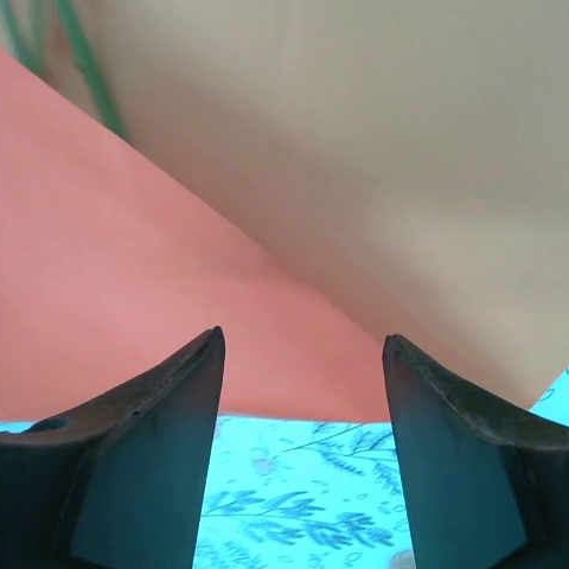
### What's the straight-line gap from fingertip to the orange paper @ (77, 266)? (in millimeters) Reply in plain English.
Straight-line range from the fingertips to the orange paper: 155 mm.

